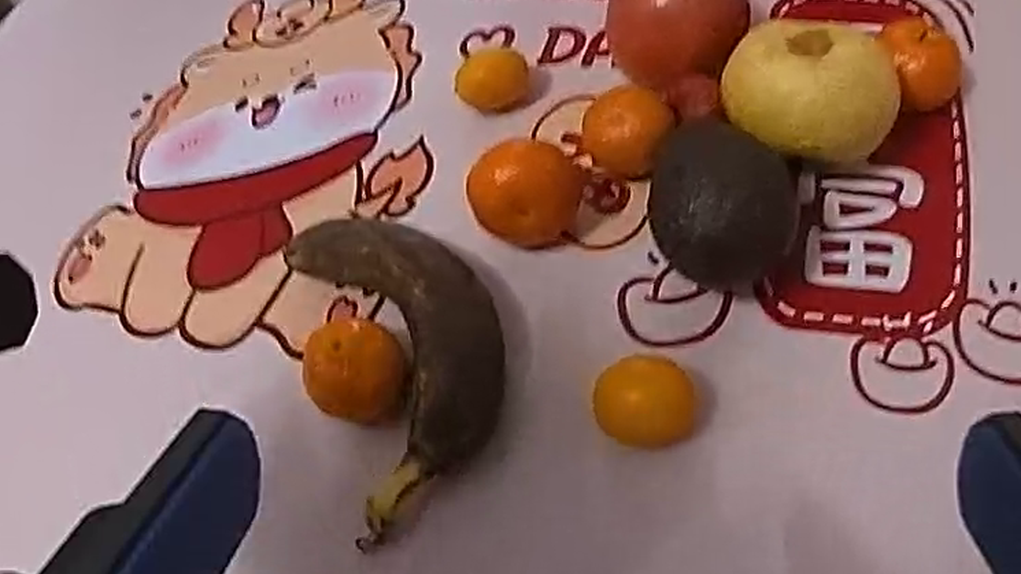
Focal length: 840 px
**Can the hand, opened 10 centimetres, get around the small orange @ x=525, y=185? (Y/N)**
Y.

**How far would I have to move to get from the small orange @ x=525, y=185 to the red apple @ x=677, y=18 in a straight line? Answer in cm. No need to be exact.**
Approximately 10 centimetres.

